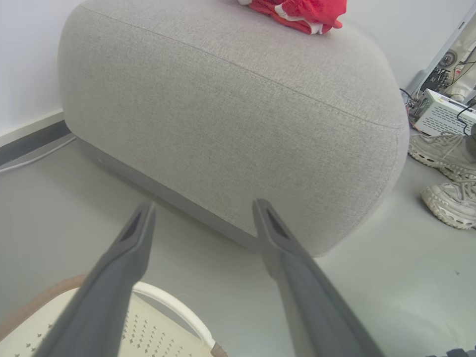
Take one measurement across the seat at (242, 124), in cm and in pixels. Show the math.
Actual size: about 53.7 cm
Edges: (59, 89), (406, 157)
Apparent size = sqrt((406 - 59)^2 + (157 - 89)^2) = 354 px
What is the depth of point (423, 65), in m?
1.229
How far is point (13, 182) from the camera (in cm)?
49.3
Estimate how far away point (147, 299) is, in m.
0.248
